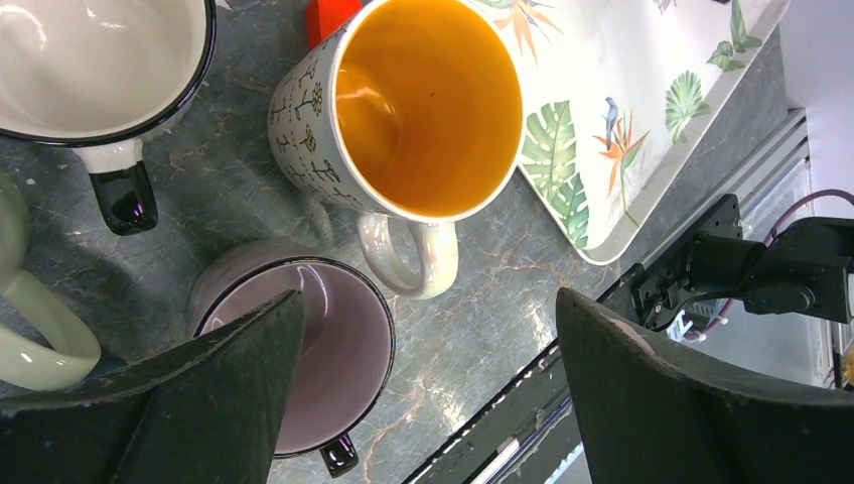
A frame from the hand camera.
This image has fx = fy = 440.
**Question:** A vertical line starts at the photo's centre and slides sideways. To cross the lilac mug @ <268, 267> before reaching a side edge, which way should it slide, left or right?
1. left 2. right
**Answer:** 1

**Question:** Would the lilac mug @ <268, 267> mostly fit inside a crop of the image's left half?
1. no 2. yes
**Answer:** 2

